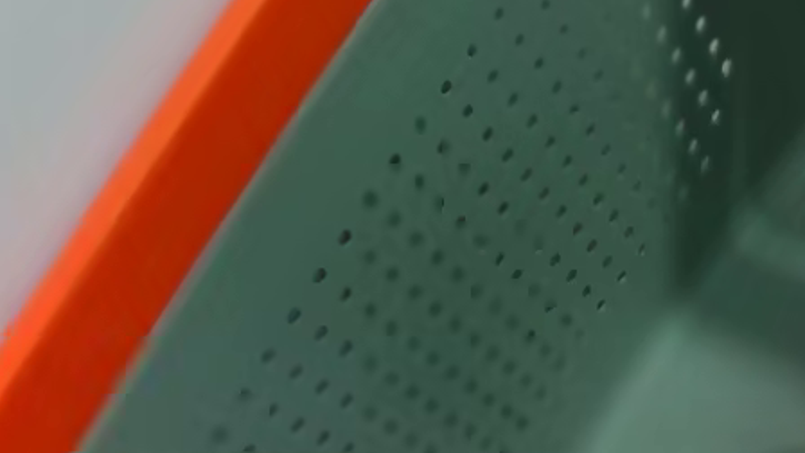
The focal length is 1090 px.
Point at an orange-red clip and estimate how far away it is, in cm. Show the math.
Position in the image: (196, 177)
Edge pixels: (127, 154), (221, 217)
Size in pixels = √((221 - 127)² + (217 - 154)²) = 113 px
Actual size ≈ 2.2 cm
Distance from the camera = focal length · actual size / size in pixels = 1090 · 2.2 / 113 = 21.2 cm
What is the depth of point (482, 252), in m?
0.271
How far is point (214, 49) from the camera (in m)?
0.206
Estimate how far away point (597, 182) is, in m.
0.289
